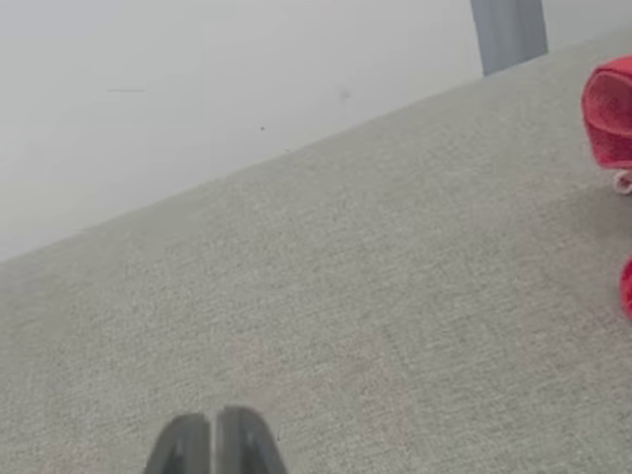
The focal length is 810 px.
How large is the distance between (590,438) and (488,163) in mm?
163

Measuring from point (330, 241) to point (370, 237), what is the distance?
1.6 cm

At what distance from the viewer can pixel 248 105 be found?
62.6cm

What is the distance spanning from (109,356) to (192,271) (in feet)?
0.193

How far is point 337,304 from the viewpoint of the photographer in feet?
0.998

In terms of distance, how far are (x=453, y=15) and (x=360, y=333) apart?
1.347ft

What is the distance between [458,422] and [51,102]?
443 millimetres

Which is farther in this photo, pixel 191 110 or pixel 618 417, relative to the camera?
pixel 191 110

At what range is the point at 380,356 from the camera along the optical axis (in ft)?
0.897

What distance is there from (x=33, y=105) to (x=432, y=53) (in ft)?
0.991

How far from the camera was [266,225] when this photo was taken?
14.67 inches

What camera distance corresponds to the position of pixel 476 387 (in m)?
0.252

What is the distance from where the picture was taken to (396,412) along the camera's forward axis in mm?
251

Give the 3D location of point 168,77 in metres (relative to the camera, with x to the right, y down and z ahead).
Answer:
(-0.110, -0.117, 0.601)

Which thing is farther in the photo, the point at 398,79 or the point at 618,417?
the point at 398,79

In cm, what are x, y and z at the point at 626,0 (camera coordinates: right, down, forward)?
(24.7, -18.9, 71.2)

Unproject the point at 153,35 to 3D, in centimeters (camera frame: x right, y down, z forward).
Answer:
(-11.7, -14.5, 58.5)

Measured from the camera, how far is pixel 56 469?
0.267 m

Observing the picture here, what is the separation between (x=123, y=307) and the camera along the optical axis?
0.345 metres

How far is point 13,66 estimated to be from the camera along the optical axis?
22.35 inches
